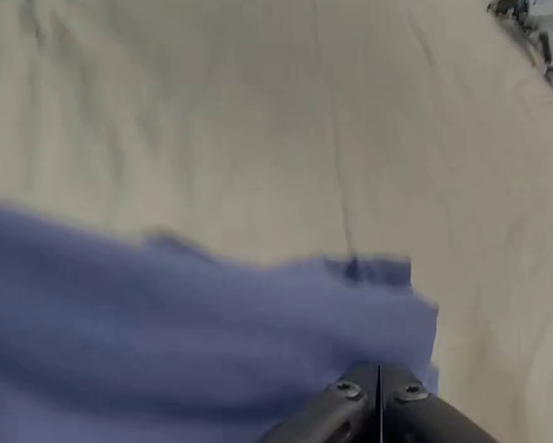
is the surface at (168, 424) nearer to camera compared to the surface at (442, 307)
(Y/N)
Y.

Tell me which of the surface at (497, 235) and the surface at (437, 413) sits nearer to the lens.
surface at (437, 413)

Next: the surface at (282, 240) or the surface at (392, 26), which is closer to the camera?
surface at (282, 240)

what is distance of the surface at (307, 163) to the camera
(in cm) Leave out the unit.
22.3

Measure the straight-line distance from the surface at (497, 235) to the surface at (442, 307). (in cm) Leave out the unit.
10.7

